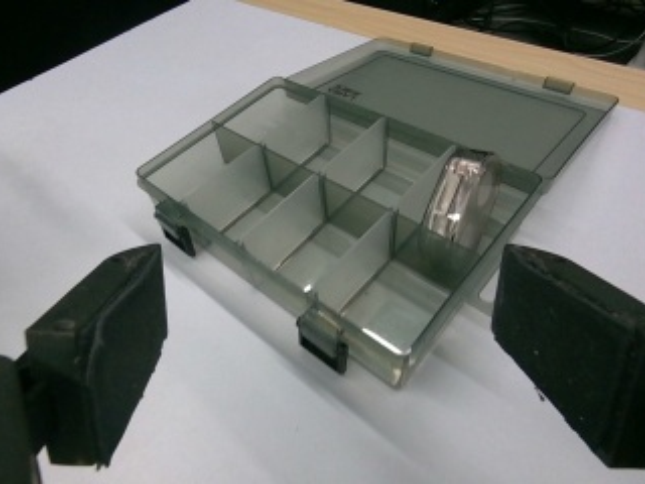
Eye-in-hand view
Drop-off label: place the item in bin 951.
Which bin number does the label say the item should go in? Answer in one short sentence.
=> The item should go in bin 951.
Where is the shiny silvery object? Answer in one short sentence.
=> It is standing in one of the compartments of the clear plastic organizer.
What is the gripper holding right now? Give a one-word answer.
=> Nothing
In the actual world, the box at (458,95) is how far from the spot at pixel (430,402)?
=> Approx. 9.3 inches
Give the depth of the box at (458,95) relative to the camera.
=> Approx. 13.4 inches
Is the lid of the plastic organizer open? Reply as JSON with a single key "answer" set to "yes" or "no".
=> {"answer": "yes"}
